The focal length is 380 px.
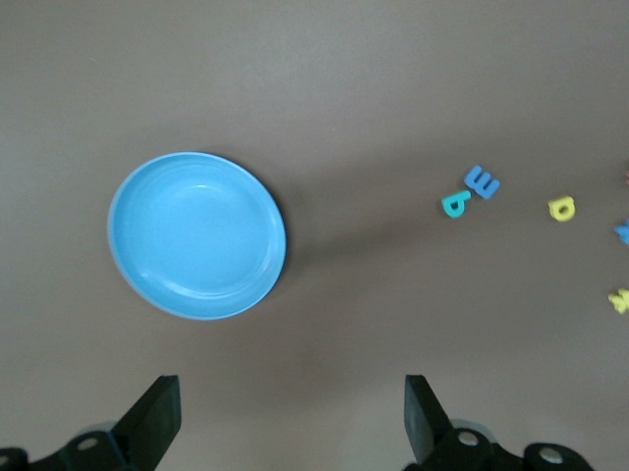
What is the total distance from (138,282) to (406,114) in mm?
359

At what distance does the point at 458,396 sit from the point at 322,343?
20.4 cm

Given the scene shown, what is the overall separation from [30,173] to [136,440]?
434 mm

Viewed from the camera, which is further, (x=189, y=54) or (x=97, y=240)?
(x=97, y=240)

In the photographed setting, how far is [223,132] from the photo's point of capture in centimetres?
41.3

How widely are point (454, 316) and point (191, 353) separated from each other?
1.131 ft

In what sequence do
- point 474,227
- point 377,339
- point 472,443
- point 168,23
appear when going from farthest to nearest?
1. point 377,339
2. point 474,227
3. point 168,23
4. point 472,443

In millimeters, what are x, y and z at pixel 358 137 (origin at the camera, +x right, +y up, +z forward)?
(44, 111, 413)

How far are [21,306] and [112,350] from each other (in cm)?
12.5

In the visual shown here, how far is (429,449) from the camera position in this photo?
11.6cm

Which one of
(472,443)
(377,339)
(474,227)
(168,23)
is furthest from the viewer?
(377,339)

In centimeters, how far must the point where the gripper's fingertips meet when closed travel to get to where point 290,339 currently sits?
33.5

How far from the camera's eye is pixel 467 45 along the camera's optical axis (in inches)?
15.13

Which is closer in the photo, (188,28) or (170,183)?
(188,28)

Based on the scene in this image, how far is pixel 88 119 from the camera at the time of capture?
0.409 meters

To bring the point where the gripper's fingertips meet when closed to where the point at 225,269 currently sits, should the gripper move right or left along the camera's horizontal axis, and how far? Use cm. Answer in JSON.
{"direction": "left", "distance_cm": 10.0}

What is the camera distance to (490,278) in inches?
18.26

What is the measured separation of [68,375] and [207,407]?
0.633 ft

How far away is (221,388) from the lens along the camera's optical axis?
517 mm

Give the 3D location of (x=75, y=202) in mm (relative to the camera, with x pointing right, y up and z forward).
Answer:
(-281, 43, 438)

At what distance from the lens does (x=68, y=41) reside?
1.265 ft

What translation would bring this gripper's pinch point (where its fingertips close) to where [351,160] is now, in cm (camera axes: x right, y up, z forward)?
(4.8, 15.0, 25.7)

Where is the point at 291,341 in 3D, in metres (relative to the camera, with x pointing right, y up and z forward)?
(-0.034, -0.133, 0.493)

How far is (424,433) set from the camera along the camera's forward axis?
12.2 cm

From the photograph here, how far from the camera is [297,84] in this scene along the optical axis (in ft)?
1.303

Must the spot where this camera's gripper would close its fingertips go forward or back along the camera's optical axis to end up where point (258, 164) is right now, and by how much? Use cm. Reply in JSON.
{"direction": "forward", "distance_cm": 25.8}
